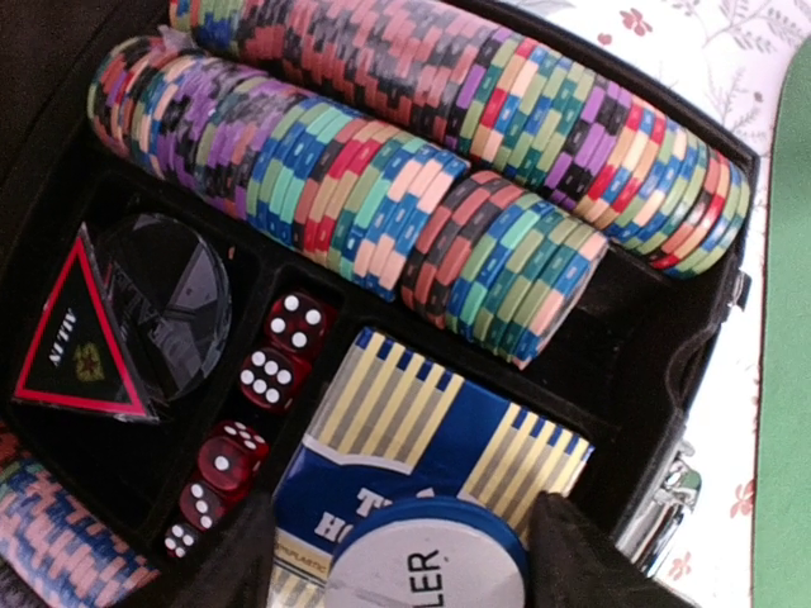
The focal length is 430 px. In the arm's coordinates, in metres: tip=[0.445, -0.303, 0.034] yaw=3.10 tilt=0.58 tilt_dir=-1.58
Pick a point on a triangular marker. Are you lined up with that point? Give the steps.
Triangular marker: at (77, 367)
Spot straight below the gripper: (403, 516)
Gap right in the image ~ -0.097 m
Gap up in the image ~ 0.033 m
Image right, in the arm's axes = (cos(yaw), sin(yaw)) = (cos(3.10), sin(3.10)) = (-0.999, 0.042)
Image up, in the arm's axes = (-sin(yaw), cos(yaw)) = (-0.042, -0.999)
Move = gap right * image right + gap up * image up = -0.097 * (-0.999, 0.042) + 0.033 * (-0.042, -0.999) = (0.096, -0.037) m
Target = tip + move = (0.445, -0.303) + (0.096, -0.037) = (0.541, -0.340) m
Length of the move = sqrt(0.096**2 + (-0.037)**2) = 0.103 m
Lined up (within 0.02 m)? 0.103 >= 0.02, so no
